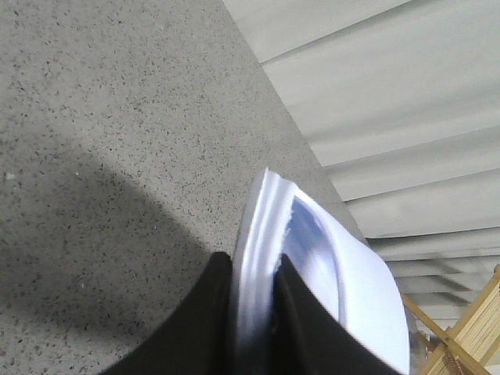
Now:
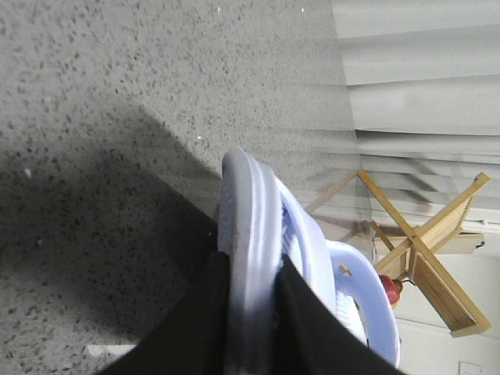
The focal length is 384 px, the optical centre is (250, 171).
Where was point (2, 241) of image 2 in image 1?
[67, 324]
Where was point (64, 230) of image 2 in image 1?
[100, 319]
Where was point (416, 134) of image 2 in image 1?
[426, 235]
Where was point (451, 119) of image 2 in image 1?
[447, 217]
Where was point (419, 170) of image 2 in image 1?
[444, 270]
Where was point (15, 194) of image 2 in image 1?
[74, 297]
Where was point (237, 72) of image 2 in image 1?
[219, 209]
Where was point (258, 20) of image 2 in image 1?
[234, 172]
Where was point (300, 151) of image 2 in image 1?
hidden
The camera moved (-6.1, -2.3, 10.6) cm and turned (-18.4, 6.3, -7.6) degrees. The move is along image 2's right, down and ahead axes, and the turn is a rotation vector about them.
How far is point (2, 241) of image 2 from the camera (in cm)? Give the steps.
Match in image 1: (67, 324)
Lens distortion: small
Without the rotation = (67, 324) rotated by (18.4, -6.3, 7.6) degrees = (15, 171)
Disparity in y = 171 − 241 = -70 px
Pixels from centre = 171 − 171 = 0 px
Depth = (focal length × move down − pixels from centre × move ahead) ÷ disparity = (384 × (-2.3) − 0 × 10.6) ÷ (-70) = (-883.2 − 0) ÷ (-70) = -883.2 ÷ (-70) = 12.6 cm
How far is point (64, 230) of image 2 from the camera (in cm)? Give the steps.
Match in image 1: (100, 319)
Lens distortion: small
Without the rotation = (100, 319) rotated by (18.4, -6.3, 7.6) degrees = (49, 170)
Disparity in y = 170 − 230 = -60 px
Pixels from centre = 170 − 171 = -1 px
Depth = (focal length × move down − pixels from centre × move ahead) ÷ disparity = (384 × (-2.3) − (-1) × 10.6) ÷ (-60) = (-883.2 − (-10.6)) ÷ (-60) = -872.6 ÷ (-60) = 14.5 cm
